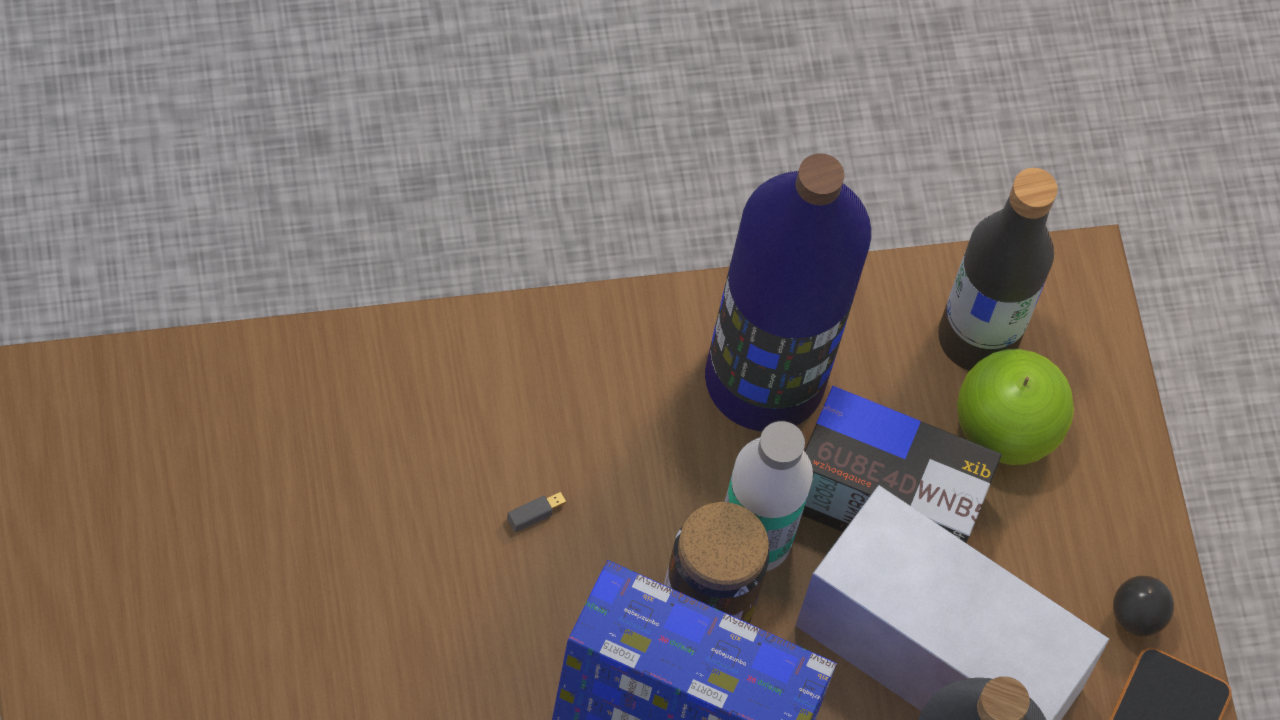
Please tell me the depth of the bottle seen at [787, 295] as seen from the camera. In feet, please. It's roughly 8.6 feet from the lens.
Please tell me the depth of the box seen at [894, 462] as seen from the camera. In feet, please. It's roughly 9.0 feet from the lens.
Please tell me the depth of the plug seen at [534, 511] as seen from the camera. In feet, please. It's roughly 9.1 feet from the lens.
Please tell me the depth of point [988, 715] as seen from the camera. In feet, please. It's roughly 7.9 feet from the lens.
